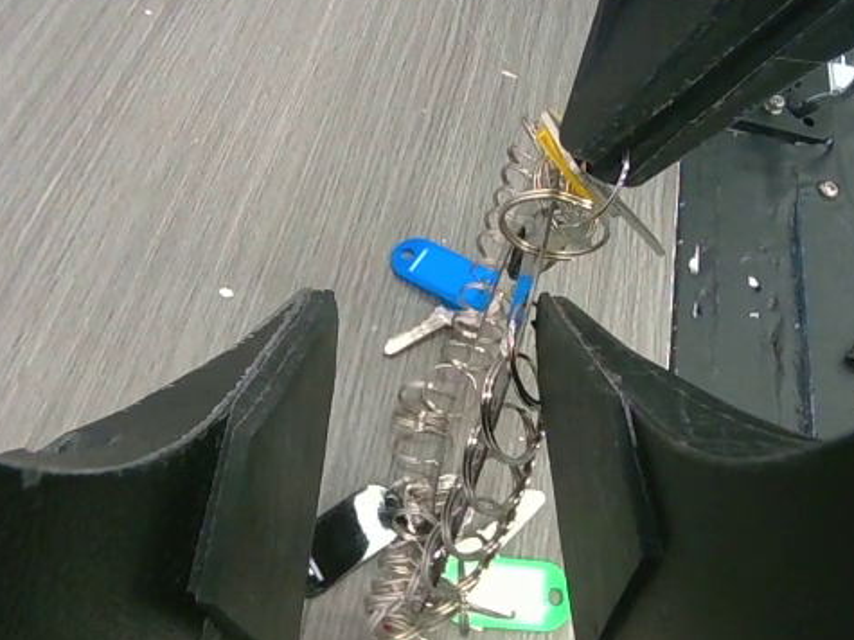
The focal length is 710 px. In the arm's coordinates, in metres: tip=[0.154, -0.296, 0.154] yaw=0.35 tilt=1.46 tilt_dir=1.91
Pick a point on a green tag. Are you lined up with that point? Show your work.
Green tag: at (524, 594)
Where the gripper would land if lowered vertically: (406, 472)
Error right in the picture: about 0.043 m
Error up in the picture: about -0.040 m
Picture right, in the arm's axes = (cos(yaw), sin(yaw)) = (cos(0.35), sin(0.35)) = (0.939, 0.343)
Picture up, in the arm's axes = (-sin(yaw), cos(yaw)) = (-0.343, 0.939)
Move = error right * picture right + error up * picture up = 0.043 * (0.939, 0.343) + (-0.040) * (-0.343, 0.939) = (0.054, -0.023) m
New position = tip + move = (0.154, -0.296) + (0.054, -0.023) = (0.208, -0.319) m
Length of the move = sqrt(0.054^2 + (-0.023)^2) = 0.059 m
Lined up (within 0.02 m)? 0.059 >= 0.02, so no
